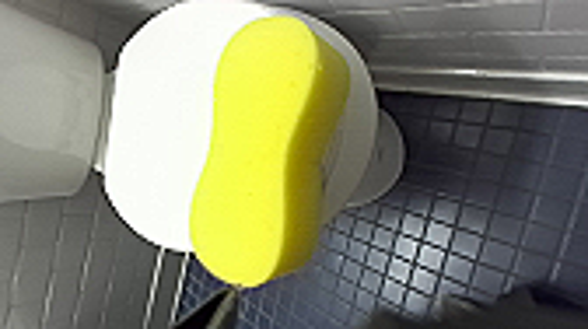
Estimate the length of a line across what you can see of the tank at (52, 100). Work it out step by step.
Actual size ≈ 28.5 cm
Edge pixels: (52, 29), (52, 194)
Size in pixels = 194 - 29 = 165 px
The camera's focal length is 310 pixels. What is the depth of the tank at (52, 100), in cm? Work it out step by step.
Distance = focal length · actual size / size in pixels = 310 · 28.5 / 165 = 53.5 cm
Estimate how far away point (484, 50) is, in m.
0.443
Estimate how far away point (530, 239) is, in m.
0.540
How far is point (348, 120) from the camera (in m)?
0.320
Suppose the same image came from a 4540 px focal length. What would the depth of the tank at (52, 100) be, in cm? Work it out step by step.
Distance = focal length · actual size / size in pixels = 4540 · 28.5 / 165 = 784.2 cm
